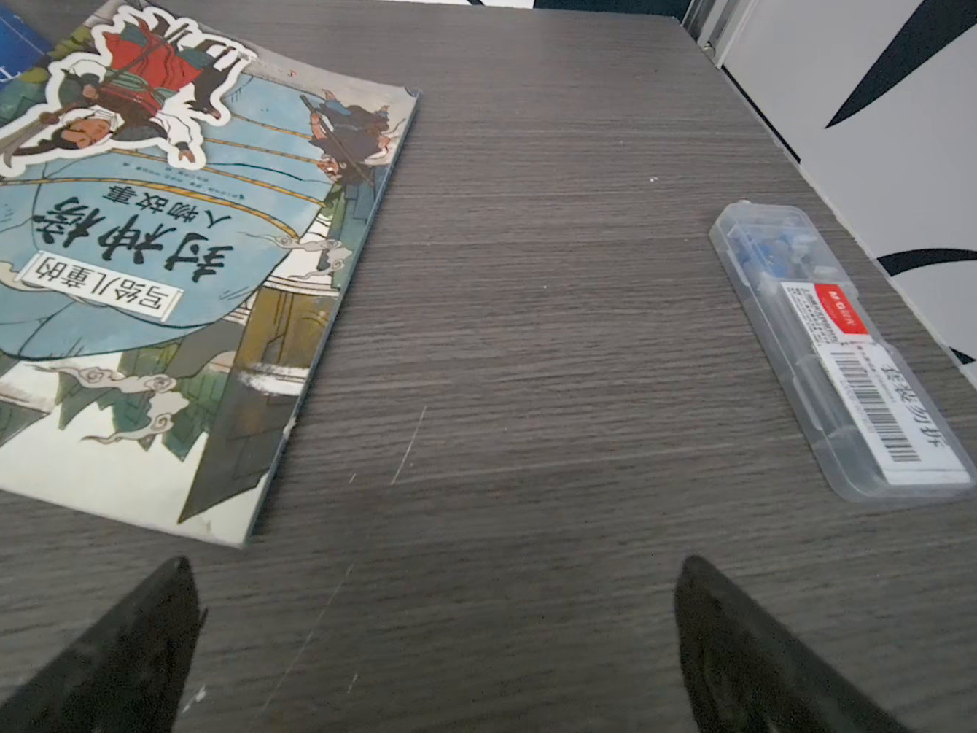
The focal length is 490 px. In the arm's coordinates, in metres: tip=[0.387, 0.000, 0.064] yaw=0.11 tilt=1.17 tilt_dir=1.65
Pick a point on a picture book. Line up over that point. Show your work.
Picture book: pixel (133, 252)
Going straight down, the gripper lands at: (422, 629)
Error right in the picture ≈ -0.116 m
Error up in the picture ≈ 0.117 m
Picture right, in the arm's axes = (cos(yaw), sin(yaw)) = (cos(0.11), sin(0.11)) = (0.994, 0.110)
Picture up, in the arm's axes = (-sin(yaw), cos(yaw)) = (-0.110, 0.994)
Move = error right * picture right + error up * picture up = -0.116 * (0.994, 0.110) + 0.117 * (-0.110, 0.994) = (-0.128, 0.104) m
New position = tip + move = (0.387, 0.000) + (-0.128, 0.104) = (0.259, 0.104) m
Distance to move = sqrt((-0.128)^2 + 0.104^2) = 0.165 m
Lined up already (within 0.02 m)? 0.165 >= 0.02, so no
